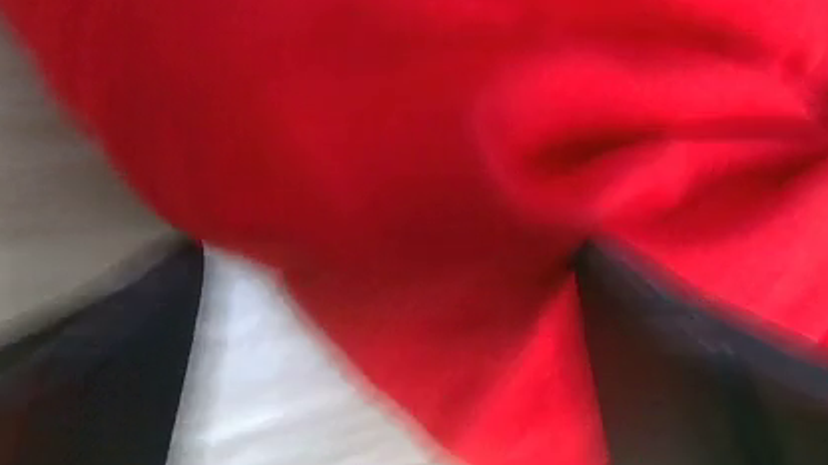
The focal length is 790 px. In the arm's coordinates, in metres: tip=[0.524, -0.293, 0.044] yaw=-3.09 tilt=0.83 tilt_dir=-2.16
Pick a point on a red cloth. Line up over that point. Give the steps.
Red cloth: pixel (392, 18)
Where the gripper would land: (395, 243)
Gap right in the picture ≈ 0.003 m
Gap up in the picture ≈ 0.042 m
Picture right, in the arm's axes = (cos(yaw), sin(yaw)) = (cos(-3.09), sin(-3.09)) = (-0.999, -0.052)
Picture up, in the arm's axes = (-sin(yaw), cos(yaw)) = (0.052, -0.999)
Move = gap right · picture right + gap up · picture up = 0.003 · (-0.999, -0.052) + 0.042 · (0.052, -0.999) = (-0.001, -0.042) m
New position = tip + move = (0.524, -0.293) + (-0.001, -0.042) = (0.523, -0.335) m
Distance to move = √((-0.001)² + (-0.042)²) = 0.042 m
Lined up already (within 0.02 m)? 0.042 ≥ 0.02, so no
